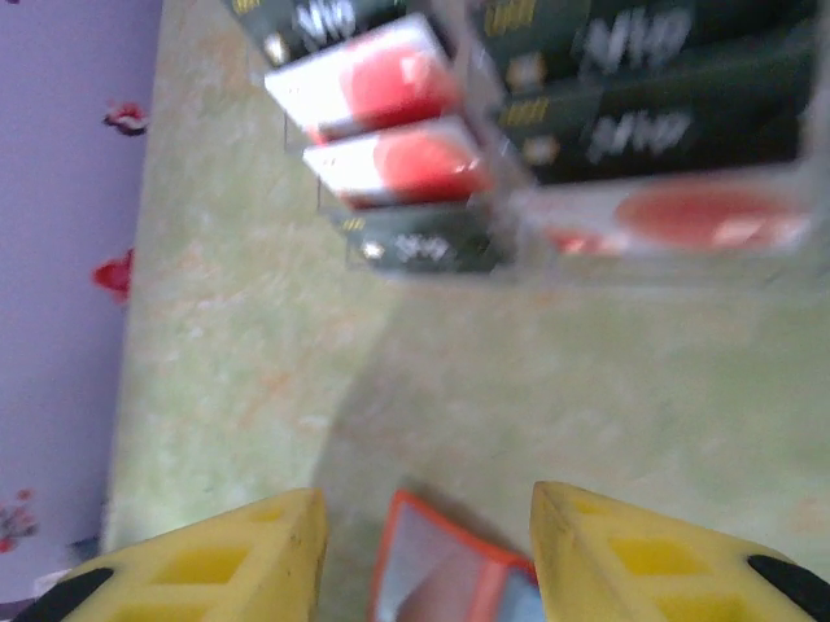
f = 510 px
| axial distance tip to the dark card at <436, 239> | 0.15 meters. |
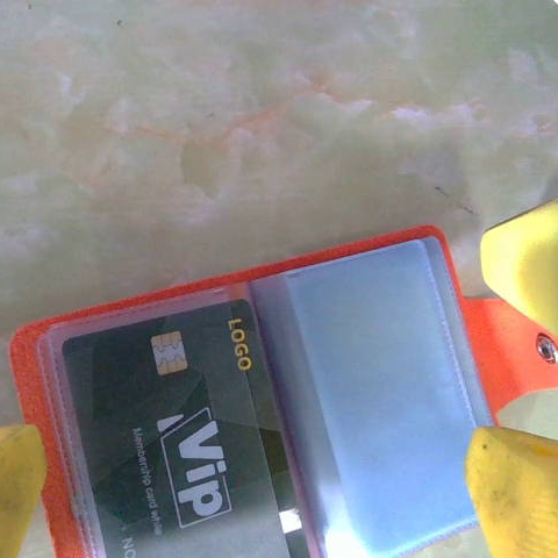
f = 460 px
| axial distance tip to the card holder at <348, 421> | 0.03 meters. |
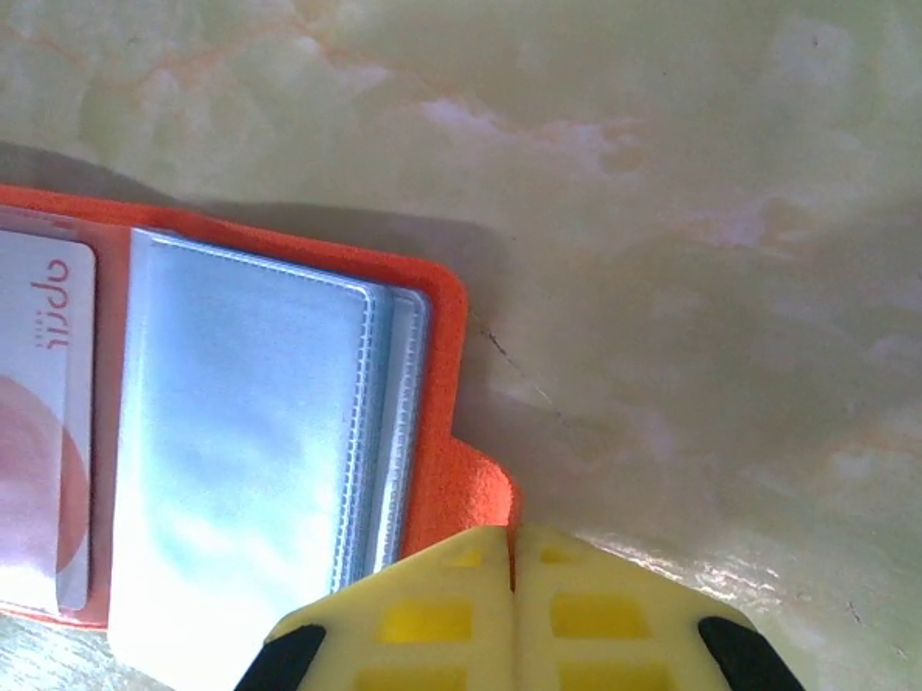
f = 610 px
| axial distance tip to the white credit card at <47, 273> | 0.05 meters. |
